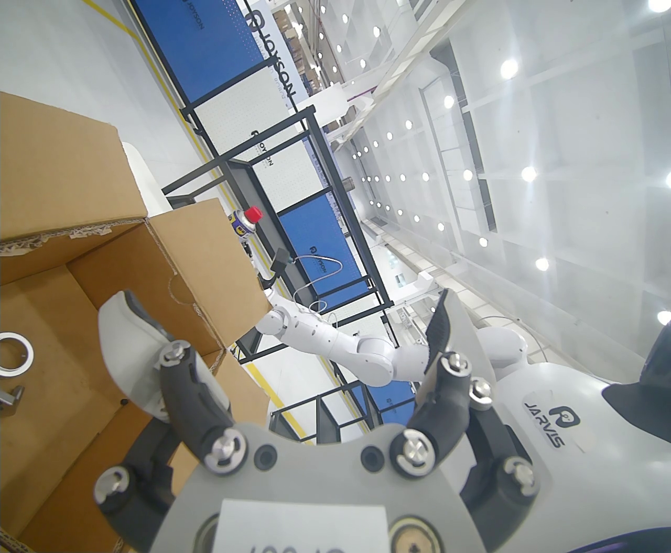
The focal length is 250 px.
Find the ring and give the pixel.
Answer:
[13,353]

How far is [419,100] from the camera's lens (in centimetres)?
499.2

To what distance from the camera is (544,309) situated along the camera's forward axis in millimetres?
4569

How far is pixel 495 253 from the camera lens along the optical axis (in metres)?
5.162

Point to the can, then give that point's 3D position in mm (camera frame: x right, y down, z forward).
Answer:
[245, 222], at (-168, -129, 557)

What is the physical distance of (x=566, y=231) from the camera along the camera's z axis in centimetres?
379.8

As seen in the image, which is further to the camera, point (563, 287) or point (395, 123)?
point (395, 123)

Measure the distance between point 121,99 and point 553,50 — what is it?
16.119 ft

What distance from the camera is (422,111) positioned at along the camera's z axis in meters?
5.036

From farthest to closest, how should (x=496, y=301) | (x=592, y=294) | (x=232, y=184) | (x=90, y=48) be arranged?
(x=496, y=301), (x=592, y=294), (x=90, y=48), (x=232, y=184)

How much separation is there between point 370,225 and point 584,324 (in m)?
4.830

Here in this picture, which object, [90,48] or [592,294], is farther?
[592,294]

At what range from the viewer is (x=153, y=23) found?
7.467 ft

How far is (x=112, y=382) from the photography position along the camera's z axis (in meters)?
0.355

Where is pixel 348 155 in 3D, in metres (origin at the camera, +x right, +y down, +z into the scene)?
(0.744, -3.319, 6.589)

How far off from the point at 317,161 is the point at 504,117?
133.96 inches

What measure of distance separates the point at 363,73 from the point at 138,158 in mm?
5817

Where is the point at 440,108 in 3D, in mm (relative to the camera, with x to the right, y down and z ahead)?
(2324, -3344, 4700)

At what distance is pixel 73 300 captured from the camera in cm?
34.4
